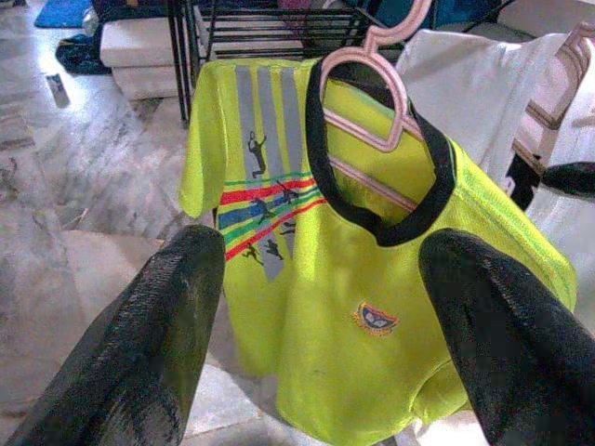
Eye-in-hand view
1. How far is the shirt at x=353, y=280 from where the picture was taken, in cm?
about 38 cm
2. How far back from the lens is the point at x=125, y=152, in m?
about 1.36 m
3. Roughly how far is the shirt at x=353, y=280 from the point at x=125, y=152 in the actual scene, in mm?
about 1240 mm
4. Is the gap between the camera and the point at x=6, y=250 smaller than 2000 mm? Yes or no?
yes
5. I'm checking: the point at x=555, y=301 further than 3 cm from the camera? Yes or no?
yes
